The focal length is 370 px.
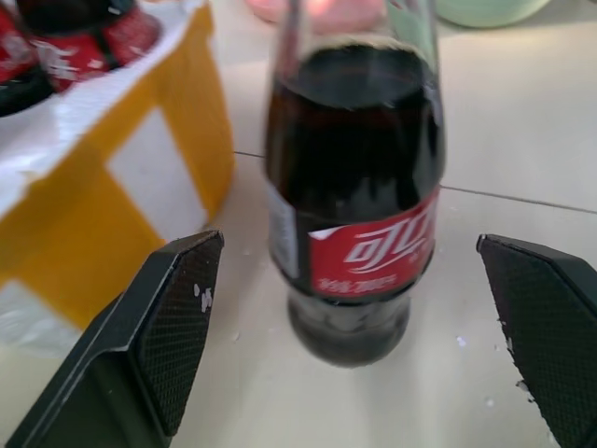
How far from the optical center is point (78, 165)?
0.122 metres

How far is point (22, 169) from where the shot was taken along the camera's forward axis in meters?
0.112

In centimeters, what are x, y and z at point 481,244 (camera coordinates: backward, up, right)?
(-9.8, -0.5, 5.0)

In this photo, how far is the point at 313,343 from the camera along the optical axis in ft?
0.528

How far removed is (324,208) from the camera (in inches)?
3.81

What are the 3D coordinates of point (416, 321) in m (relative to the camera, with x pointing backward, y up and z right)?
(-0.162, -0.043, 0.054)

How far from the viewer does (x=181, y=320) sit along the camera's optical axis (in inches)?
2.83

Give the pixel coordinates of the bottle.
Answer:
(354, 214)

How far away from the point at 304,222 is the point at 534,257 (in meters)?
0.055

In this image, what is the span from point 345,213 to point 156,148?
3.96 inches

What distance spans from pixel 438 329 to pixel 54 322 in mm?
152

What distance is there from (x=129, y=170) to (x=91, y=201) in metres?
0.021

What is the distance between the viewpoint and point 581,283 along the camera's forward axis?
0.066m

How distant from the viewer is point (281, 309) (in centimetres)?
17.2

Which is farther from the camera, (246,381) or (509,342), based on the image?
(246,381)

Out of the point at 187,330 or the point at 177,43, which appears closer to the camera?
the point at 187,330

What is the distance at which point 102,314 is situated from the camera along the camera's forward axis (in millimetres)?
62

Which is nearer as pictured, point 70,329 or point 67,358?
point 67,358
